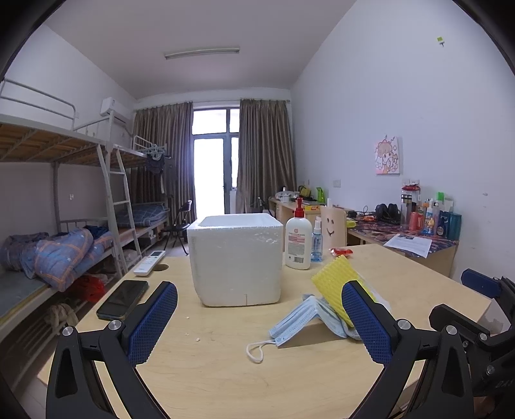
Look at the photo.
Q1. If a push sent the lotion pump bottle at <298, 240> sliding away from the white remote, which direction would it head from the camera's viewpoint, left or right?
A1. Right.

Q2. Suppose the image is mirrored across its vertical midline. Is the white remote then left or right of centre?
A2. Right.

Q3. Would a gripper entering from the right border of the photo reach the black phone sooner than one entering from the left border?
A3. No.

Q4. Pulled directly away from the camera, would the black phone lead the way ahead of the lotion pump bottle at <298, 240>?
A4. No.

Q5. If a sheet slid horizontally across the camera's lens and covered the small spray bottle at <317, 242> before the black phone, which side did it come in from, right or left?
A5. Right.

